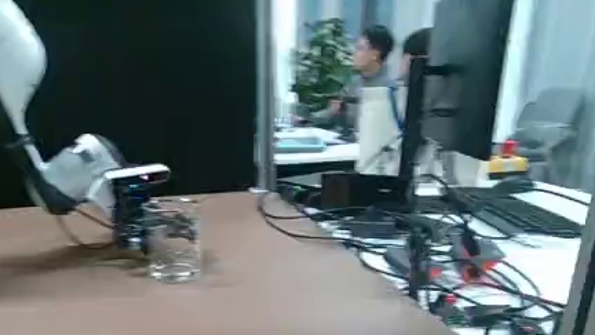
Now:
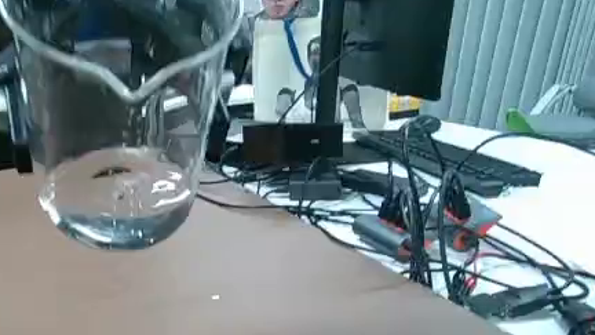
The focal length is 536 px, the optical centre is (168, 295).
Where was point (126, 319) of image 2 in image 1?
[180, 296]
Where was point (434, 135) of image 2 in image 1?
[517, 193]
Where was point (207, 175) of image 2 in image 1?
[287, 212]
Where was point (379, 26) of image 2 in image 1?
[456, 96]
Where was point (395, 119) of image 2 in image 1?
[495, 178]
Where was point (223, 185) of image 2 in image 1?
[300, 220]
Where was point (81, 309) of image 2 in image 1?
[154, 288]
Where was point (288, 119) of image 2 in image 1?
[385, 173]
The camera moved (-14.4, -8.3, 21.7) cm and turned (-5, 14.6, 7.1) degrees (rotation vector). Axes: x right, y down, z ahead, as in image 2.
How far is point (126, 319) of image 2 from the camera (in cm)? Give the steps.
In image 1: (180, 296)
Lens distortion: small
Without the rotation = (180, 296) rotated by (5, -14.6, -7.1) degrees = (38, 256)
Disparity in x = 38 - 126 = -88 px
Pixels from centre = 38 - 168 = -130 px
Depth = (focal length × move right - pixels from centre × move ahead) / disparity = (536 × (-14.4) - (-130) × 21.7) / (-88) = (-7718.4 - (-2821)) / (-88) = -4897.4 / (-88) = 55.7 cm
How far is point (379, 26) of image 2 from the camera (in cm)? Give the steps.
In image 1: (456, 96)
Lens distortion: small
Without the rotation = (456, 96) rotated by (5, -14.6, -7.1) degrees = (279, 37)
Disparity in x = 279 - 379 = -100 px
Pixels from centre = 279 - 168 = 111 px
Depth = (focal length × move right - pixels from centre × move ahead) / disparity = (536 × (-14.4) - 111 × 21.7) / (-100) = (-7718.4 - 2408.7) / (-100) = -10127.1 / (-100) = 101.3 cm
